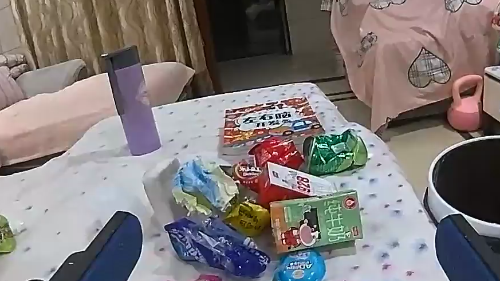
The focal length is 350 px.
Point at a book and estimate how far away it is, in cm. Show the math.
Pixel: (271, 123)
Edge pixels: (223, 131), (315, 112)
Size in pixels = sqrt((315 - 223)^2 + (131 - 112)^2) = 94 px
Physical size: about 16.3 cm
Depth = focal length * physical size / size in pixels = 350 * 16.3 / 94 = 60.7 cm
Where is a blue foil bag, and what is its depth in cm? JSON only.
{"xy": [216, 244], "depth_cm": 29.2}
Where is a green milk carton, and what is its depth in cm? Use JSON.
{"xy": [315, 224], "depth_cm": 32.0}
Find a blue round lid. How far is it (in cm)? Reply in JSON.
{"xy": [299, 270], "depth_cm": 28.8}
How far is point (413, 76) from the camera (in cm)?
151.7
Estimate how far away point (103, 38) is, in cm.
230.8
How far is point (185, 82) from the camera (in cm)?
221.9
